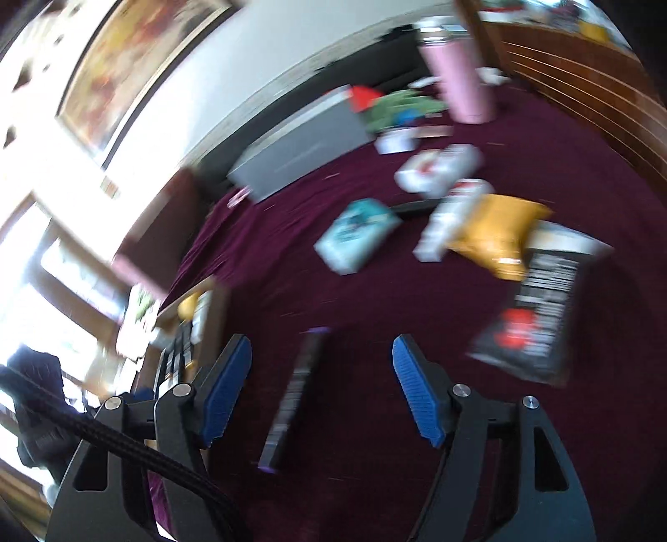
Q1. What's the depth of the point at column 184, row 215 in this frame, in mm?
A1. 1529

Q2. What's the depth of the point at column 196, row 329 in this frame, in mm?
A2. 322

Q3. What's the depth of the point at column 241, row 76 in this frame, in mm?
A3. 1233

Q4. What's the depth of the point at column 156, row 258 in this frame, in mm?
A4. 1289

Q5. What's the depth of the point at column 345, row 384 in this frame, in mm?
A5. 197

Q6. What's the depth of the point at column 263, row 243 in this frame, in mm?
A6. 420

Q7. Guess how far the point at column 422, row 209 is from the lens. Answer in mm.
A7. 245

